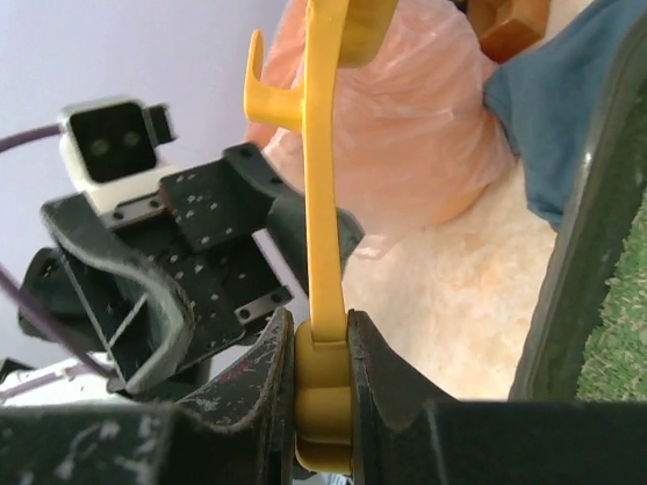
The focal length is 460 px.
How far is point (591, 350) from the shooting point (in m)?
0.31

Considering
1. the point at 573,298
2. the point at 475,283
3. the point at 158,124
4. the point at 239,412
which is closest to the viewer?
the point at 239,412

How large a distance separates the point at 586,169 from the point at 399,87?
0.19m

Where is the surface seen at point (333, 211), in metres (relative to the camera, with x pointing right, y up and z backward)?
(0.003, 0.009, -0.134)

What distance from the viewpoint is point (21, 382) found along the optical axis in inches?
16.59

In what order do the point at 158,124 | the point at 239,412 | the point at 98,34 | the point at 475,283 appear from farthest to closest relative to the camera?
the point at 98,34
the point at 475,283
the point at 158,124
the point at 239,412

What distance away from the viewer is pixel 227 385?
84 mm

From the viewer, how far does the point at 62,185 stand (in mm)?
705

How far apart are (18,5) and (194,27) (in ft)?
0.78

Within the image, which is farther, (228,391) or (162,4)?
(162,4)

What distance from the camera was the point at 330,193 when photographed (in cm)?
13.5

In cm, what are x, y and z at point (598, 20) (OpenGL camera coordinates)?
(23.4, 18.9, -38.0)

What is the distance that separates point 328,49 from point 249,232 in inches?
5.33

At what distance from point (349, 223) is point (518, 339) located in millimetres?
296

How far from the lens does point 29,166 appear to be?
0.69 meters

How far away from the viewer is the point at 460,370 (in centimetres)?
46.9

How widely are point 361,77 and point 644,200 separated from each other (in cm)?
24.2

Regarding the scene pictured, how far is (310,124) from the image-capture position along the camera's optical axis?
139 mm

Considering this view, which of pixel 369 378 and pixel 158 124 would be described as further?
pixel 158 124

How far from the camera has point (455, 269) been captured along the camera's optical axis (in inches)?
20.56

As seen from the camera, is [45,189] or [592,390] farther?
[45,189]

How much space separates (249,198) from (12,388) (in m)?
0.33

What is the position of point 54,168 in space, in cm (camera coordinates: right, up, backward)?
(-40.5, 11.1, -69.9)
